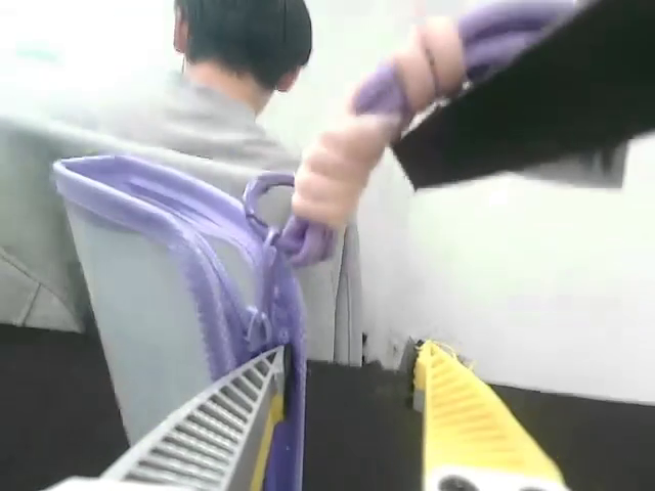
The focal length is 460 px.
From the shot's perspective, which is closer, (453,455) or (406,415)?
(453,455)

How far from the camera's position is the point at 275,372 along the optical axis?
12.2 cm

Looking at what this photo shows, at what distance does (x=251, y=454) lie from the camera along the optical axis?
0.10 metres

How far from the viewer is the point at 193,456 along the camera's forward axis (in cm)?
8.9

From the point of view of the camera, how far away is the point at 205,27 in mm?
599

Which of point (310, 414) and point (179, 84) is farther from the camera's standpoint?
point (179, 84)

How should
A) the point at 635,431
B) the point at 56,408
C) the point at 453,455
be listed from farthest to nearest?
the point at 635,431 > the point at 56,408 > the point at 453,455

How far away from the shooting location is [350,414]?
0.42m

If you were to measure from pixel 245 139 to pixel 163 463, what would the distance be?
55.9cm

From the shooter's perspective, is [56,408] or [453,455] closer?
[453,455]

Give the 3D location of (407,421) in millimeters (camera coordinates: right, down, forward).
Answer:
(83, 166, 428)

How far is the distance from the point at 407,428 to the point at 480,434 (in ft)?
1.13

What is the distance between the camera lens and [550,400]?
1.732 feet

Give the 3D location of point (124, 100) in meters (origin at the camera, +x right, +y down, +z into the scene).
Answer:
(-0.227, -0.165, 0.551)

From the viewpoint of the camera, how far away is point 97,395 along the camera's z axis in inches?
14.59

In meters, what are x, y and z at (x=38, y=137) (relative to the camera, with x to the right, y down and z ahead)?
(-0.287, -0.106, 0.482)

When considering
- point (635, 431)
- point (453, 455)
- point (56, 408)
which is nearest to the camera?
point (453, 455)

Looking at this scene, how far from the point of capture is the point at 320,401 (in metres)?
0.43

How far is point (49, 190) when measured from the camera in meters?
0.50

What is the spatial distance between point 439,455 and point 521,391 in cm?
50.2

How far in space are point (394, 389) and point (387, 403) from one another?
0.03 metres

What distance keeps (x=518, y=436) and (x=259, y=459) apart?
5.6cm
